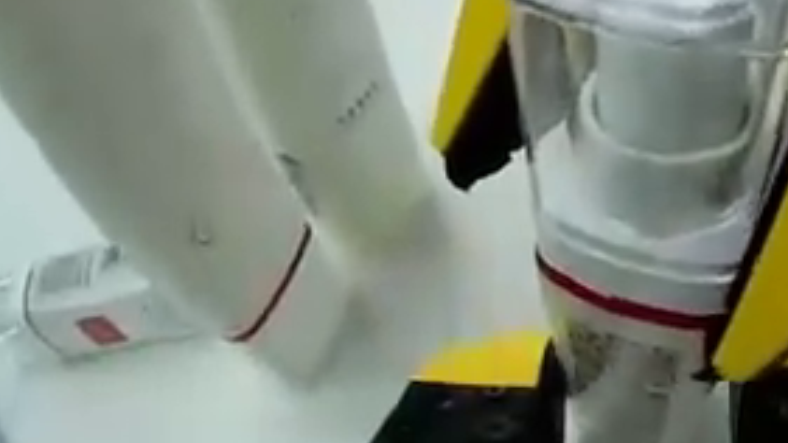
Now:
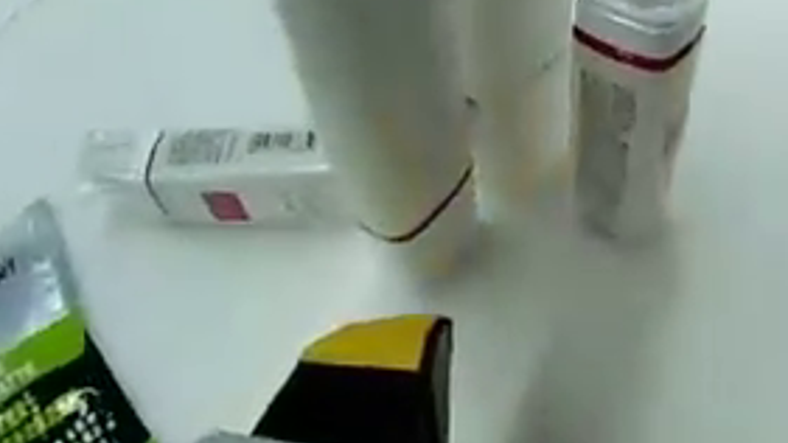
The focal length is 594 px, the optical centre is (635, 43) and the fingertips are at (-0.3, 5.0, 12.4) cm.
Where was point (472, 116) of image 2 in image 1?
[294, 175]
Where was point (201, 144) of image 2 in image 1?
[67, 268]
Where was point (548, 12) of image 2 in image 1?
[336, 42]
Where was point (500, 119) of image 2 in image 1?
[325, 172]
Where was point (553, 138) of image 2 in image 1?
[405, 178]
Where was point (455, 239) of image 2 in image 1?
[327, 318]
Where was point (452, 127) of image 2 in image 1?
[267, 194]
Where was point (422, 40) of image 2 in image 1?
[180, 111]
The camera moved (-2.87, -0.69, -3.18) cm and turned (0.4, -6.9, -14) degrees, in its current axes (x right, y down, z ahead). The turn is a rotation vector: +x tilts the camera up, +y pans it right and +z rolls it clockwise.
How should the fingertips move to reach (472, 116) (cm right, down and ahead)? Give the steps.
Same point in image 1: (294, 175)
Lens distortion: too large to triangulate
Estimated depth ≈ 18.3 cm
Right of the camera ≈ -5.2 cm
Down from the camera ≈ 2.3 cm
Offset = (right, down, depth) − fingertips = (-5.2, 2.3, 18.3) − (-0.3, 5.0, 12.4) = (-4.9, -2.7, 5.9) cm
Would the fingertips close on that exact spot? no
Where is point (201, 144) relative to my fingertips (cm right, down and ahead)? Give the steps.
Same point in image 1: (67, 268)
Lens distortion: too large to triangulate
Estimated depth ≈ 16.3 cm
Right of the camera ≈ -15.0 cm
Down from the camera ≈ 3.5 cm
Offset = (right, down, depth) − fingertips = (-15.0, 3.5, 16.3) − (-0.3, 5.0, 12.4) = (-14.7, -1.5, 3.9) cm
Would the fingertips close on that exact spot? no
